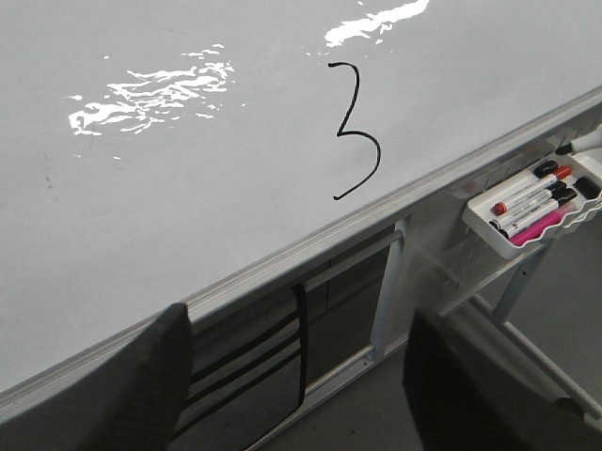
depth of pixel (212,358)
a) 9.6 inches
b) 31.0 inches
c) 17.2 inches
c)
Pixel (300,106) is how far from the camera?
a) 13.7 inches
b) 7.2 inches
a)
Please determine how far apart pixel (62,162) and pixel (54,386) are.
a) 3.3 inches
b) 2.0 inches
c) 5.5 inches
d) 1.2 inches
c)
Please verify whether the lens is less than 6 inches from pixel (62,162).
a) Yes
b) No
b)
